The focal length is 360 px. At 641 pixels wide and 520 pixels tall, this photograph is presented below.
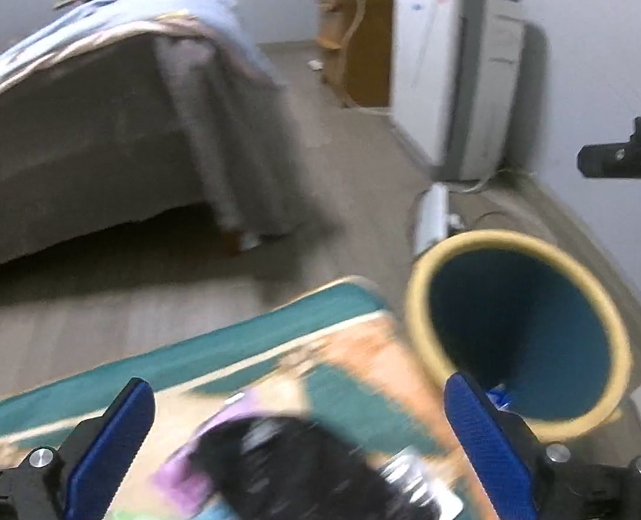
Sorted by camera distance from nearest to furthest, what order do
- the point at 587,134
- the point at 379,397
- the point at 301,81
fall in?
1. the point at 379,397
2. the point at 587,134
3. the point at 301,81

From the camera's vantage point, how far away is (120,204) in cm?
62.4

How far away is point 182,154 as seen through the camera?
589 millimetres

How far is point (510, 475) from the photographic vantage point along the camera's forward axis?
2.56 inches

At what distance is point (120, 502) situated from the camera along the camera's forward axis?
0.701 ft

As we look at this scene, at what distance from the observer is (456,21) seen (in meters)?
0.695

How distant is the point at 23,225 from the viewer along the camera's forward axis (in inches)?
23.29

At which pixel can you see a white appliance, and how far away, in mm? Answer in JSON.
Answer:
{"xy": [454, 79], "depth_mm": 801}

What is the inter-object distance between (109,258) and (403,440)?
0.786m

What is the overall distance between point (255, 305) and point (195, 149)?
0.306 meters

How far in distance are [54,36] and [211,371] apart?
0.750 metres

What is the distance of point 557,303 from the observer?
39.1 centimetres

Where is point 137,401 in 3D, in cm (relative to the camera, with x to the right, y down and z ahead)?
(-5.4, 4.2, 9.2)

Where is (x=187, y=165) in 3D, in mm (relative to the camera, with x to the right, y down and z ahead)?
(-235, -172, 605)

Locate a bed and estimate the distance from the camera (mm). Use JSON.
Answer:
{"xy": [24, 126], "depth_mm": 487}

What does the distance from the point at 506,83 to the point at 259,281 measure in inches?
32.87

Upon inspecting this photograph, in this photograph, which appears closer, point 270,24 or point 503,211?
point 503,211

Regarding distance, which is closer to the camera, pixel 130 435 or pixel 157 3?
pixel 130 435

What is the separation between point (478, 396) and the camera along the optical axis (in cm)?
9.2
